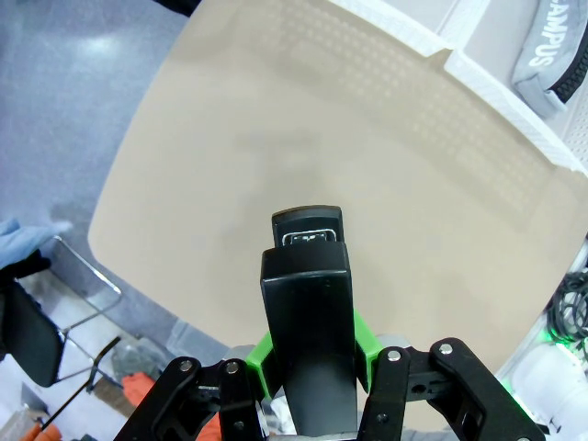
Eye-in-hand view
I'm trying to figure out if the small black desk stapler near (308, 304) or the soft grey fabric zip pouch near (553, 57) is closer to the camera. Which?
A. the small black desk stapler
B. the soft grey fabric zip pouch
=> A
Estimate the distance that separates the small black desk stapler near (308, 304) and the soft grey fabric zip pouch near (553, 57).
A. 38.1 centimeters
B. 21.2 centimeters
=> A
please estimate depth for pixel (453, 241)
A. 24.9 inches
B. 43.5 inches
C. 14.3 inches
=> C
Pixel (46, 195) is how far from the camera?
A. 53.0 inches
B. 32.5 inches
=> A
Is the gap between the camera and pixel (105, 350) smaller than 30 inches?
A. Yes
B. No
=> B
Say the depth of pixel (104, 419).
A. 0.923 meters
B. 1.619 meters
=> B
